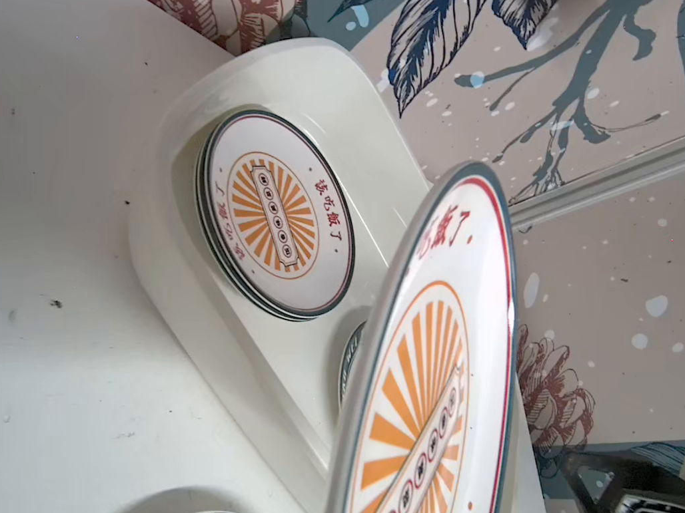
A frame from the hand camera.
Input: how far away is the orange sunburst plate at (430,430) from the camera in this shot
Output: 6.4 inches.
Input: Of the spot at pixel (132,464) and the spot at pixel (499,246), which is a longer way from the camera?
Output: The spot at pixel (132,464).
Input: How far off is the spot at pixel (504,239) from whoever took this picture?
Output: 7.2 inches.
